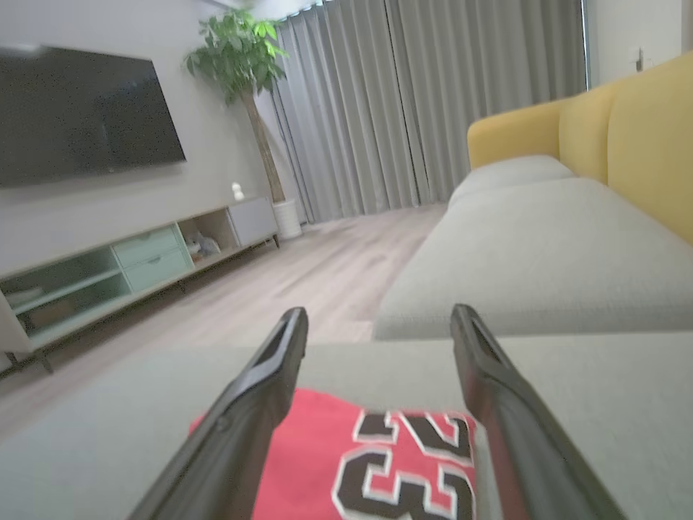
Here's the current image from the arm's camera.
nearer the camera, the point at 76,37 or the garment @ 374,463	the garment @ 374,463
nearer of the point at 130,310 and the point at 73,341	the point at 73,341
the point at 602,53 camera depth	2.3 m
